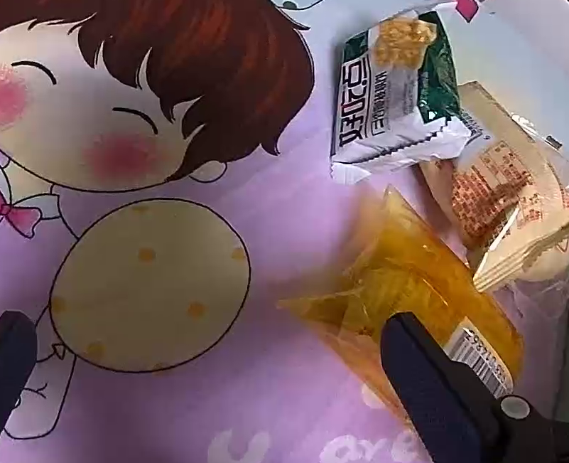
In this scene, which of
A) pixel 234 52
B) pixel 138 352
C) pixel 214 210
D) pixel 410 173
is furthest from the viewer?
pixel 410 173

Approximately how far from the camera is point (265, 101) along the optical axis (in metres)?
0.18

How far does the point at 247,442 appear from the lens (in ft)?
0.47

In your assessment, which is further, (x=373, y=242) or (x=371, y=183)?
(x=371, y=183)

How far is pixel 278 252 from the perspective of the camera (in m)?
0.17

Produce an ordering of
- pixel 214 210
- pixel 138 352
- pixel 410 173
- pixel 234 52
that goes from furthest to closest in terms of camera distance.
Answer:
pixel 410 173 → pixel 234 52 → pixel 214 210 → pixel 138 352

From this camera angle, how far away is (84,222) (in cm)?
13.7

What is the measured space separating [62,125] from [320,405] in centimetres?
14.2

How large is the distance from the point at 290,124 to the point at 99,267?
0.323ft

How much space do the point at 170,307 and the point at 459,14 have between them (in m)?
0.27

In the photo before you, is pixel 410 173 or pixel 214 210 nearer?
pixel 214 210

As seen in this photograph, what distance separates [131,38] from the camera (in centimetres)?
16.1

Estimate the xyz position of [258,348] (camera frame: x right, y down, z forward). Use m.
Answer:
(-0.008, 0.042, 0.152)

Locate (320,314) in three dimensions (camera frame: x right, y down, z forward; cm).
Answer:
(1.4, 3.1, 16.3)

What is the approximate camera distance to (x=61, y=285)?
13.0 cm

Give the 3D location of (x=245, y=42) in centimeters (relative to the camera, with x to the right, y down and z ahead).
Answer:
(-1.6, -8.5, 18.5)

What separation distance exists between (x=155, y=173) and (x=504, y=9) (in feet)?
1.13

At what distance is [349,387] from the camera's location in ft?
0.54

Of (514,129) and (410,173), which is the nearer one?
(514,129)

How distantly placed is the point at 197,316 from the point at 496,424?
0.337 ft

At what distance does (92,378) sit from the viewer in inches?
5.05

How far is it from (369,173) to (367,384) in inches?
3.55

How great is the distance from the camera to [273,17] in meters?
0.20
